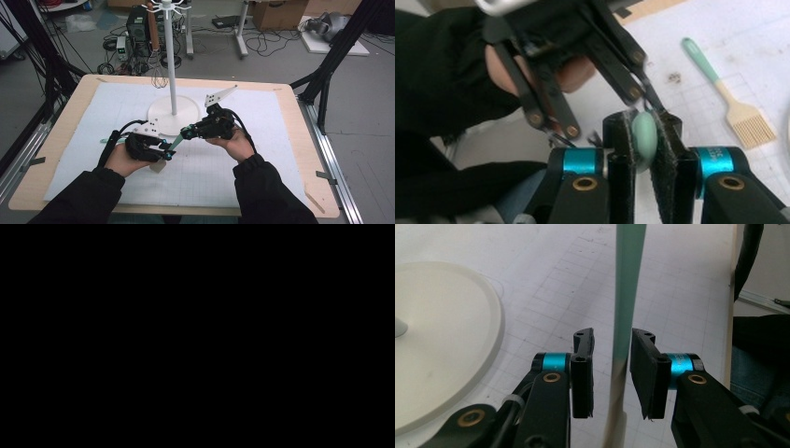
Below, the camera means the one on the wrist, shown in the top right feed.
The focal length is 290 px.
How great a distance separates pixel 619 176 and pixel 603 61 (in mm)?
108

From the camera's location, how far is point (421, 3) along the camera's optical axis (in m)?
2.572

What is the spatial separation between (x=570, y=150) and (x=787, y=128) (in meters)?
0.252

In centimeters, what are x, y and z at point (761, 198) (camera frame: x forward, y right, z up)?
(6.0, 3.6, -1.9)

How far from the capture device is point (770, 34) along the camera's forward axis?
0.359 meters

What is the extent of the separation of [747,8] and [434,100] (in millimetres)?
414

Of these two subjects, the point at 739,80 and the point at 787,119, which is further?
the point at 739,80

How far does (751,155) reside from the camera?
0.869ft

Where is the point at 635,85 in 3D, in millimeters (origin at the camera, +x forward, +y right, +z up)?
(175, 26, 16)

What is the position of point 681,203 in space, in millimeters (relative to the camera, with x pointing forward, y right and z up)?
(80, 25, -26)

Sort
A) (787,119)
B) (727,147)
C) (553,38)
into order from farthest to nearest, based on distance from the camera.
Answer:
1. (787,119)
2. (553,38)
3. (727,147)

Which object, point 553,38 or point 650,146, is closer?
point 650,146

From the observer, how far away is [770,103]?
11.57 inches

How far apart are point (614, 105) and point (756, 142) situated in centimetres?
18.1

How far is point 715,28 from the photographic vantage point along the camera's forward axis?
40.9 centimetres

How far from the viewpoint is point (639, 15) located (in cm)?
54.5

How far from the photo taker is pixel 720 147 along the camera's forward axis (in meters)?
0.085

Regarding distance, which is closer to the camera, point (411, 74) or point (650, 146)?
point (650, 146)

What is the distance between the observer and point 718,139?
291 mm

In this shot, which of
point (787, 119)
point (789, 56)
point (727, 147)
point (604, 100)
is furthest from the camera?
point (604, 100)

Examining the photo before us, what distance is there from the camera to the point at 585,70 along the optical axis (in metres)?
0.233

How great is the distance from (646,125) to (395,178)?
38.2cm

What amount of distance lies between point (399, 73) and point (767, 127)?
0.357 metres
